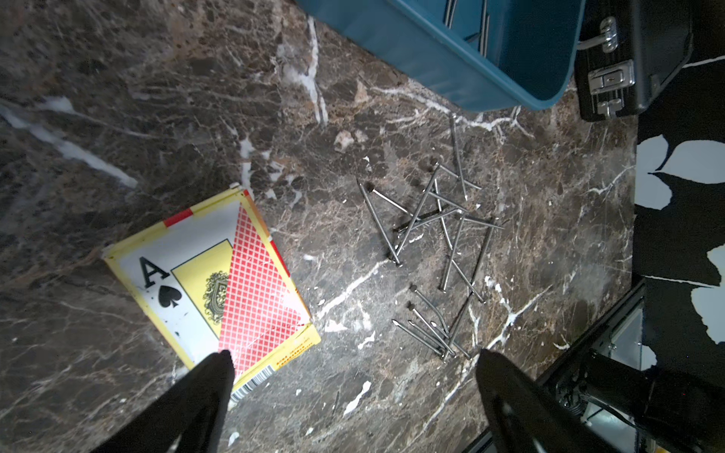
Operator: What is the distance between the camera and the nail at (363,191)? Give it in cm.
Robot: about 19.4 cm
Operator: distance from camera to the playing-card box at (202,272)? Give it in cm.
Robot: about 13.2 cm
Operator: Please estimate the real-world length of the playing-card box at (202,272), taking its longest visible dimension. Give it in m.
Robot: about 0.101 m
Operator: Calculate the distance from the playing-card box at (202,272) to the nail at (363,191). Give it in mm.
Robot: about 115 mm
